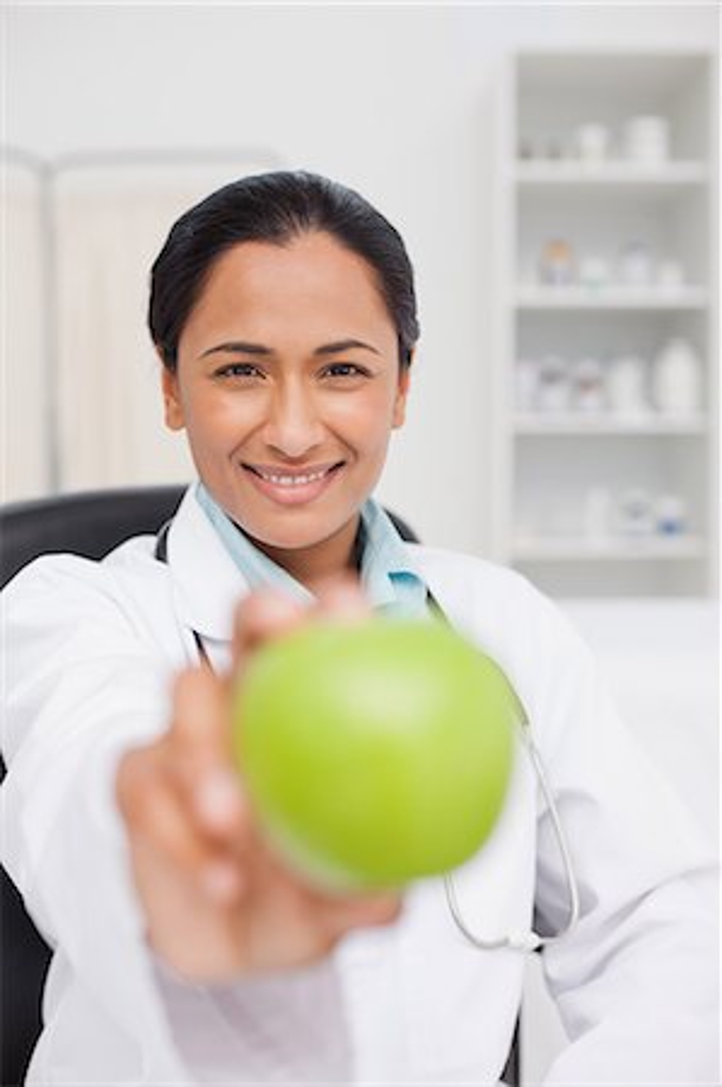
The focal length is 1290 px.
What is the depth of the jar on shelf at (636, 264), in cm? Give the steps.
Edge pixels: (636, 242), (636, 286)
Actual size ≈ 10.2 cm
Size in the image = 286 - 242 = 44 px
Distance from the camera = focal length × actual size / size in the image = 1290 × 10.2 / 44 = 299.0 cm
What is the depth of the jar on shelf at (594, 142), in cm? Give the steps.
Edge pixels: (592, 122), (592, 163)
Actual size ≈ 9.2 cm
Size in the image = 163 - 122 = 41 px
Distance from the camera = focal length × actual size / size in the image = 1290 × 9.2 / 41 = 289.5 cm
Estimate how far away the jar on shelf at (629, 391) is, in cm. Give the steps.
Edge pixels: (627, 357), (627, 417)
Actual size ≈ 13.9 cm
Size in the image = 417 - 357 = 60 px
Distance from the camera = focal length × actual size / size in the image = 1290 × 13.9 / 60 = 298.9 cm
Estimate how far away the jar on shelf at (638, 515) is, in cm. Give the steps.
Edge pixels: (636, 488), (636, 536)
Actual size ≈ 11.3 cm
Size in the image = 536 - 488 = 48 px
Distance from the camera = focal length × actual size / size in the image = 1290 × 11.3 / 48 = 303.7 cm
